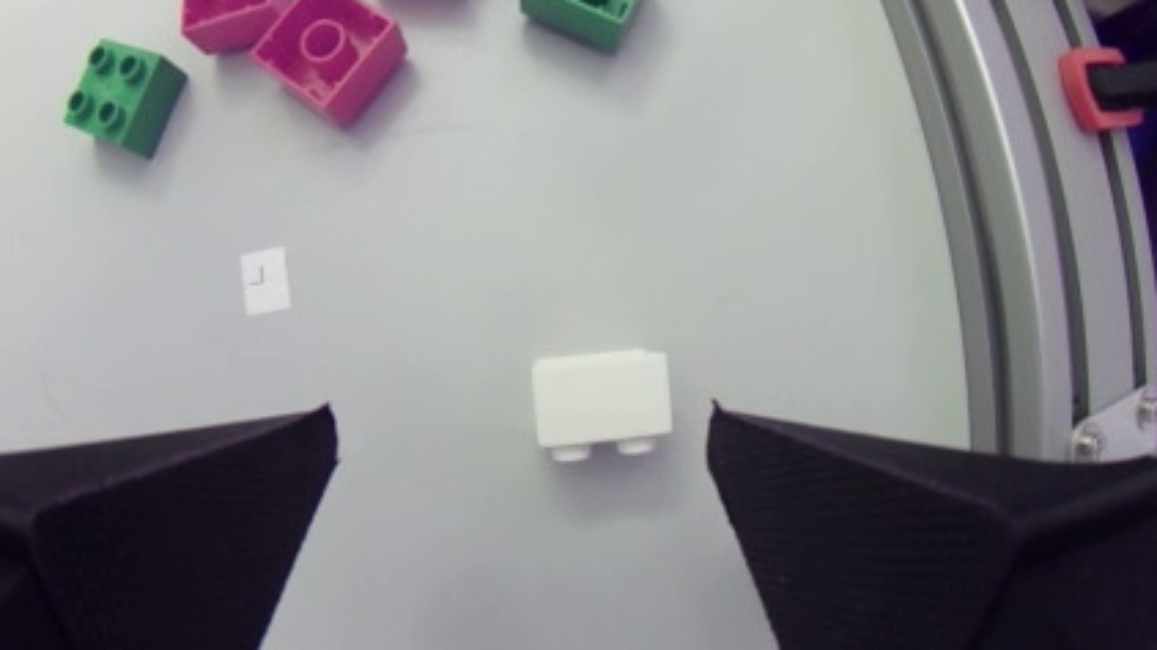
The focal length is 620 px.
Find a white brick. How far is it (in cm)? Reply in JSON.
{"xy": [596, 399], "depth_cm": 14.1}
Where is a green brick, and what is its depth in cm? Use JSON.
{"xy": [124, 97], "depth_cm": 16.2}
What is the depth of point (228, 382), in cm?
17.2
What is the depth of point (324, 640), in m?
0.16
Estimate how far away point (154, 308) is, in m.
0.17
